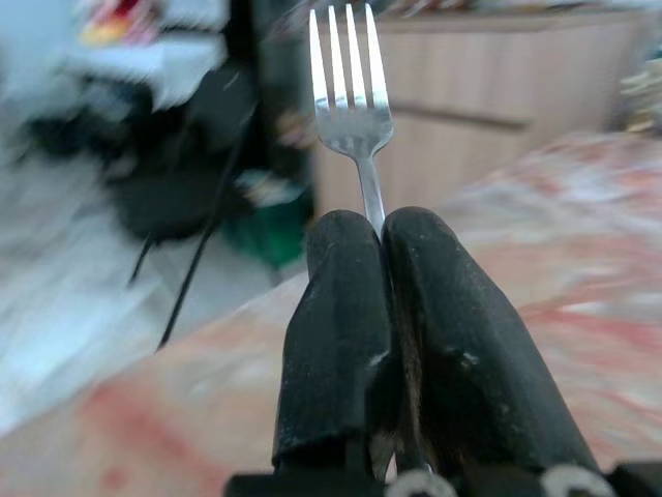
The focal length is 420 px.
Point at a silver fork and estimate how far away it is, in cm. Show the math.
Location: (355, 129)
Opposite edges: (318, 128), (390, 116)
Apparent span = √((390 − 318)² + (128 − 116)²) = 73 px
True span ≈ 2.1 cm
Depth = focal length × true span ÷ apparent span = 420 × 2.1 ÷ 73 = 12.1 cm
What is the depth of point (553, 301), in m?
0.281
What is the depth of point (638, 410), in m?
0.204
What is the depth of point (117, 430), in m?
0.202
